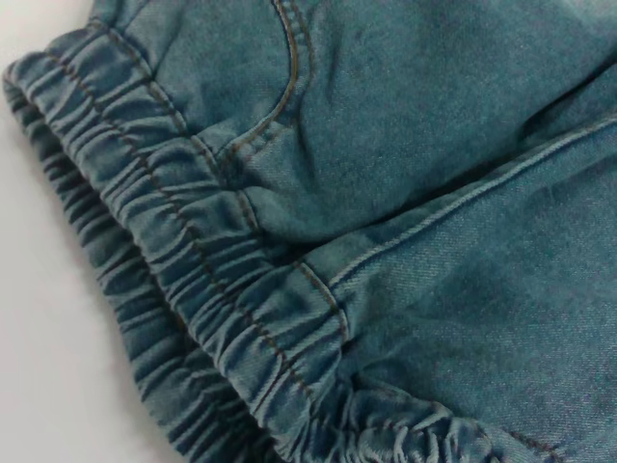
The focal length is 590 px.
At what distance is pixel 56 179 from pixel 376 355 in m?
0.14

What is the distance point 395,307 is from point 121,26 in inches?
5.99

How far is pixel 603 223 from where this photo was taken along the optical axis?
0.868 feet

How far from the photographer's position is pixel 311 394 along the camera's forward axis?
0.676 ft

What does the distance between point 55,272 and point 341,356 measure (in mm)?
110

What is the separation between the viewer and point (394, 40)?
26.8 cm

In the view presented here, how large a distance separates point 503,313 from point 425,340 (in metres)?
0.04

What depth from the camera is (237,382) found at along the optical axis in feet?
0.66

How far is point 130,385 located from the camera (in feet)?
0.68

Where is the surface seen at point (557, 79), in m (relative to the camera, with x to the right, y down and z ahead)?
(0.116, -0.070, 0.269)

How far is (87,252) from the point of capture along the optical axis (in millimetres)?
213

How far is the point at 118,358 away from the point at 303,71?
0.14 m

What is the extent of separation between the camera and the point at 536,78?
0.874 ft

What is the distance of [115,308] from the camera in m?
0.21

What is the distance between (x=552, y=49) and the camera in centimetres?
27.0

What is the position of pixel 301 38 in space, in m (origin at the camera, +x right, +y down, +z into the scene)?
(-0.001, -0.086, 0.259)

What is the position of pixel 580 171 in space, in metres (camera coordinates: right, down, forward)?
(0.124, -0.028, 0.264)

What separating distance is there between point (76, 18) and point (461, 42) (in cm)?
16.4
